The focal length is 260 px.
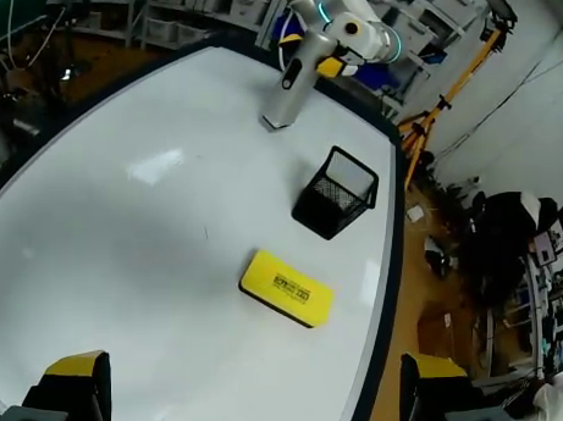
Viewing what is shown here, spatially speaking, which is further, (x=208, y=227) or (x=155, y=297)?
(x=208, y=227)

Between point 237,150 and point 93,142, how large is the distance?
0.774 ft

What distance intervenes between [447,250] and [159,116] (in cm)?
228.3

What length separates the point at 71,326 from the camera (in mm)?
182

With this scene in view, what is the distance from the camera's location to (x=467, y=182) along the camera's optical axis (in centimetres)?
230.5

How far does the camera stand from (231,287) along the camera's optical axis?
0.281m

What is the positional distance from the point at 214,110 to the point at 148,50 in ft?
7.751

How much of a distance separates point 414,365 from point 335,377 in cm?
24.7

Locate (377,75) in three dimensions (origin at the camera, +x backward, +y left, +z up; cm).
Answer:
(-158.3, -70.5, 98.9)

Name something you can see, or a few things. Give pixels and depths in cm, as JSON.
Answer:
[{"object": "eraser", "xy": [286, 288], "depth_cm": 27.9}]

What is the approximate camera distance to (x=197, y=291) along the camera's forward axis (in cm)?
26.4

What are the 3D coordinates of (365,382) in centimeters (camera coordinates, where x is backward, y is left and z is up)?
(-27.7, -12.1, -22.4)

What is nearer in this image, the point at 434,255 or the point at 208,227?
the point at 208,227

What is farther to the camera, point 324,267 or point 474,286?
point 474,286

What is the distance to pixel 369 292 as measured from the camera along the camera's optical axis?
0.356m

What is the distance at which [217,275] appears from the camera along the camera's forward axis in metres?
0.284

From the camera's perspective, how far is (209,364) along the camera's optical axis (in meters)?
0.224

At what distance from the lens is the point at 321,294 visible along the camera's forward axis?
29.1cm
